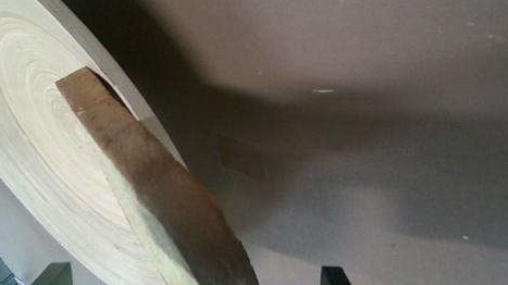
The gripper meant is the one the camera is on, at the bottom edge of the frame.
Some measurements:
Q1. Robot, how far up or down in your own frame do you need to shift to line up with the bread seen at <175, 218>? I need it in cm.
A1. Up 2.8 centimeters

Q2. In which direction and by how much should the end effector translate sideways to align with the bread seen at <175, 218>? I need it in cm.
A2. Left 0.8 centimeters

